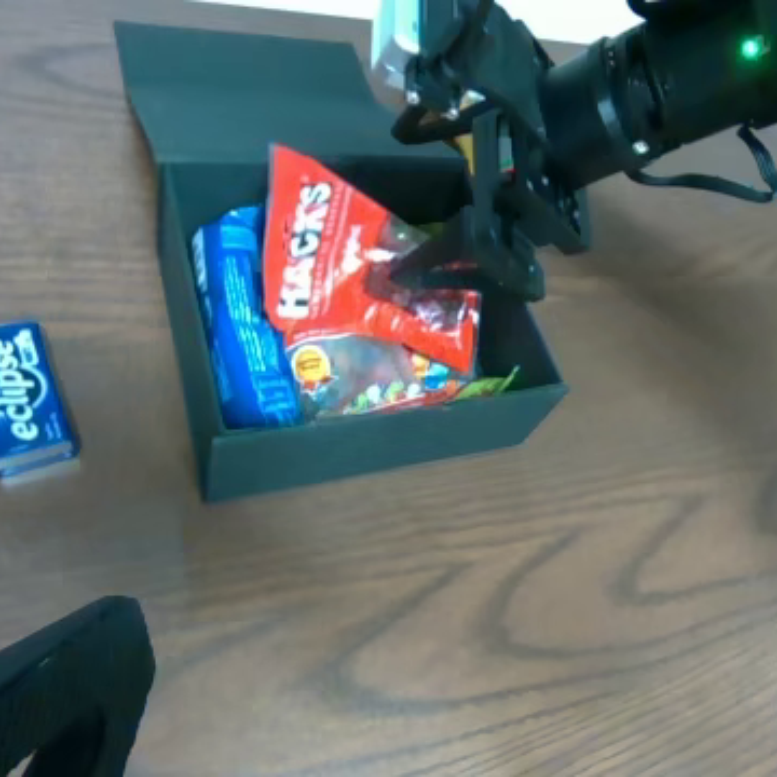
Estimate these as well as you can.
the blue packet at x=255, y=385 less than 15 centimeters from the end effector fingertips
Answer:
no
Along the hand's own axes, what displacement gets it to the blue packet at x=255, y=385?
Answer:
The hand-frame displacement from the fingertips to the blue packet at x=255, y=385 is 0.113 meters left, 0.093 meters down and 0.271 meters forward.
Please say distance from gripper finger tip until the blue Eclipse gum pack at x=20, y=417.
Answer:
The Euclidean distance from the gripper fingertips to the blue Eclipse gum pack at x=20, y=417 is 0.340 meters.
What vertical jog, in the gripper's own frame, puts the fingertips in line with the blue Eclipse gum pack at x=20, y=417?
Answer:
The TCP, moving up or down in the gripper's own frame to center on the blue Eclipse gum pack at x=20, y=417, needs to go 0.095 meters down.
